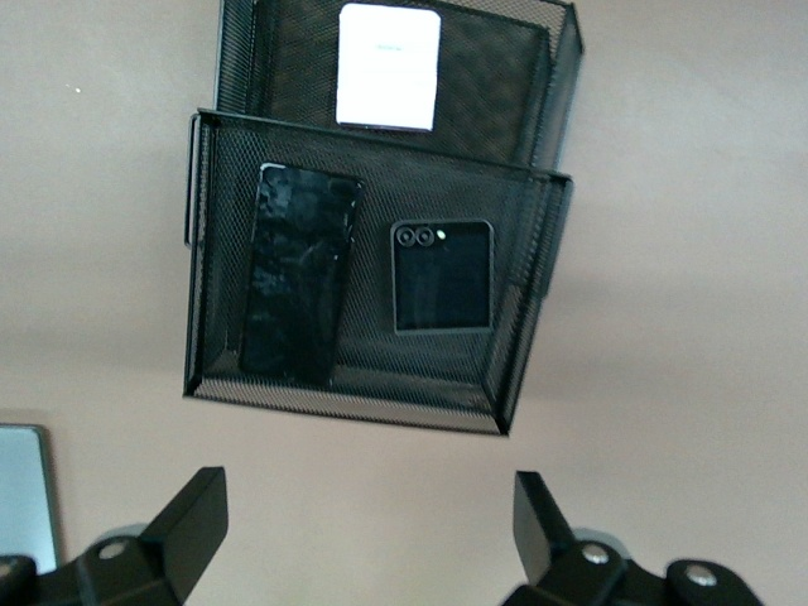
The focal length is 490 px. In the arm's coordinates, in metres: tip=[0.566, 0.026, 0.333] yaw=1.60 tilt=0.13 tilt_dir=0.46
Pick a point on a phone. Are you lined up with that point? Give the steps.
Phone: pixel (304, 207)
Where the gripper would land: (374, 286)
Gap right in the image ≈ -0.046 m
Gap up in the image ≈ 0.084 m
Image right, in the arm's axes = (cos(yaw), sin(yaw)) = (cos(1.60), sin(1.60)) = (-0.029, 1.000)
Image up, in the arm's axes = (-sin(yaw), cos(yaw)) = (-1.000, -0.029)
Move = gap right × image right + gap up × image up = -0.046 × (-0.029, 1.000) + 0.084 × (-1.000, -0.029) = (-0.083, -0.048) m
Goal = tip + move = (0.566, 0.026) + (-0.083, -0.048) = (0.483, -0.022) m
Length of the move = √((-0.083)² + (-0.048)²) = 0.096 m
Lined up (within 0.02 m)? 0.096 ≥ 0.02, so no
